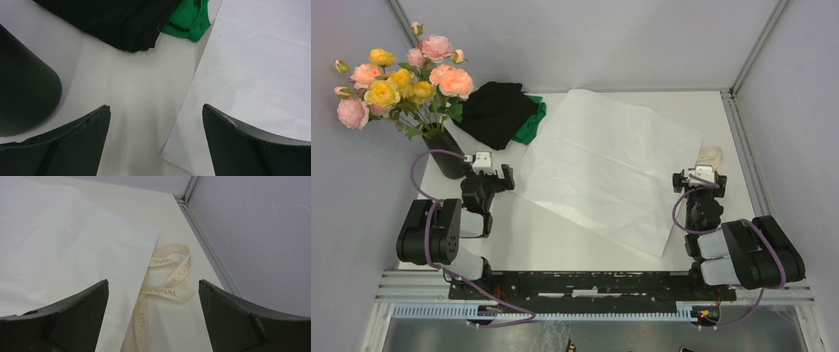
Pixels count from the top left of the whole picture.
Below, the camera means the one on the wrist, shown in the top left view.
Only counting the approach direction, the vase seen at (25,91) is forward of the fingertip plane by 0.014 m.
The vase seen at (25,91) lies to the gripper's left.
